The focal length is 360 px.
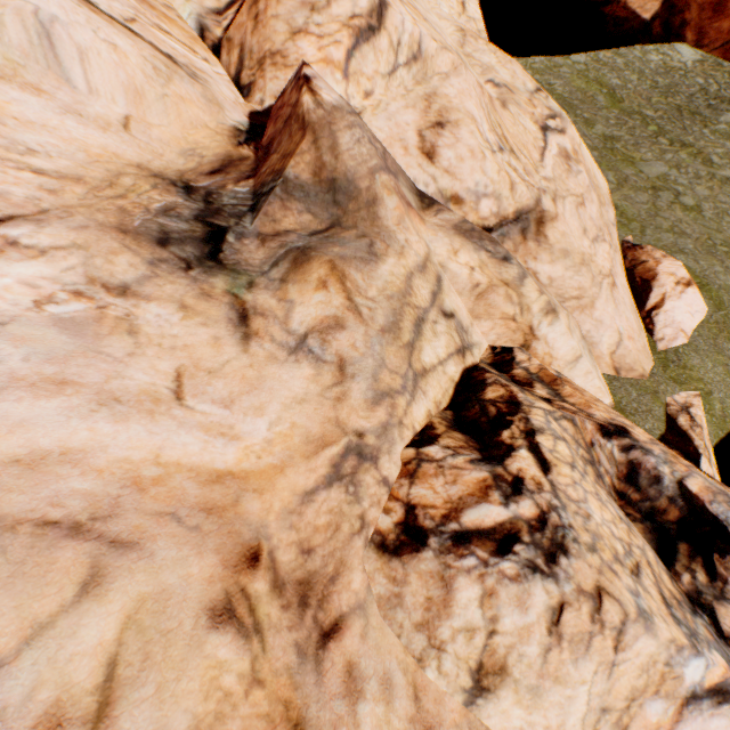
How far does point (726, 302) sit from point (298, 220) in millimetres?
13902

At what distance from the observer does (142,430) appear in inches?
135

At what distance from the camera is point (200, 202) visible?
6070 mm

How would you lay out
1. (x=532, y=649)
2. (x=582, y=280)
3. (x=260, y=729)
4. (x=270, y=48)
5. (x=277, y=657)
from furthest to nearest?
(x=582, y=280), (x=270, y=48), (x=532, y=649), (x=277, y=657), (x=260, y=729)

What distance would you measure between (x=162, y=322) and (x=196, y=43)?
841 cm

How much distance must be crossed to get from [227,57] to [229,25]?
4.14ft

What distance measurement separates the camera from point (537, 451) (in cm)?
447

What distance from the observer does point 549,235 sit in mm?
9430

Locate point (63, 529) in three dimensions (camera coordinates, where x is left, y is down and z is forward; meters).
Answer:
(2.14, 1.17, 2.59)

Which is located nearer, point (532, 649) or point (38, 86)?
point (532, 649)

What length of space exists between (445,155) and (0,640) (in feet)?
32.4

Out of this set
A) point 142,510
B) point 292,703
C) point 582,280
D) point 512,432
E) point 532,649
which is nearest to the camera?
point 292,703

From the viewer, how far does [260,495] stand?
364cm

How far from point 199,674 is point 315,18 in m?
11.1

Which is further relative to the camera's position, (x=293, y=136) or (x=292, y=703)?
(x=293, y=136)

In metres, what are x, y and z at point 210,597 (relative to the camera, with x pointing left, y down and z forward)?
(1.19, 1.78, 2.80)

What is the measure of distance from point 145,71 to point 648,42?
31440 millimetres

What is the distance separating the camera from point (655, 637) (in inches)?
126

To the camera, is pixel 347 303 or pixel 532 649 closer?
pixel 532 649

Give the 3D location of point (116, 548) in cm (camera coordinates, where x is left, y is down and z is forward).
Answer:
(183, 135, 270)

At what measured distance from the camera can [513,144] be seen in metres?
9.89

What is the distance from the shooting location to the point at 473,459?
4.33 metres

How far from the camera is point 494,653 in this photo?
3.18 m
